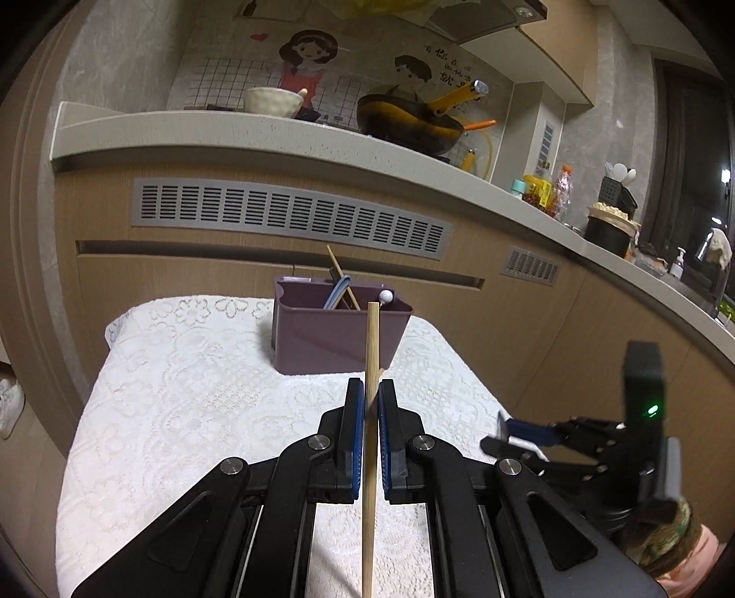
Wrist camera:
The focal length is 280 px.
single chopstick visible? Yes or no?
Answer: Yes.
Tell me how far into the scene the purple bin sits, measured from the camera. In inches, please. Leave out the unit.
Answer: 14
Taking depth into account, what's the distance between the table at x=193, y=414 and the point at x=455, y=335? In inches, please. Leave out the unit.
Answer: 24
